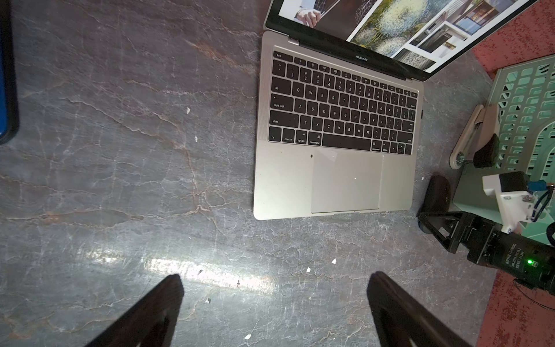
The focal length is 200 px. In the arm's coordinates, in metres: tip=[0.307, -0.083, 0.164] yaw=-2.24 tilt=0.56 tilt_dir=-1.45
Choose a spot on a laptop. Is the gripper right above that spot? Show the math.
Laptop: at (347, 64)
Where the gripper would land: (224, 206)
Gap right in the image ≈ 0.175 m
Gap up in the image ≈ 0.179 m
Image right, in the arm's axes = (cos(yaw), sin(yaw)) = (cos(-2.24), sin(-2.24)) = (-0.620, -0.784)
Image up, in the arm's axes = (-sin(yaw), cos(yaw)) = (0.784, -0.620)
Move = gap right × image right + gap up × image up = 0.175 × (-0.620, -0.784) + 0.179 × (0.784, -0.620) = (0.032, -0.248) m
New position = tip + move = (0.307, -0.083) + (0.032, -0.248) = (0.339, -0.331) m
Length of the move = √(0.032² + (-0.248)²) = 0.250 m
Lined up (within 0.02 m)? 0.250 ≥ 0.02, so no
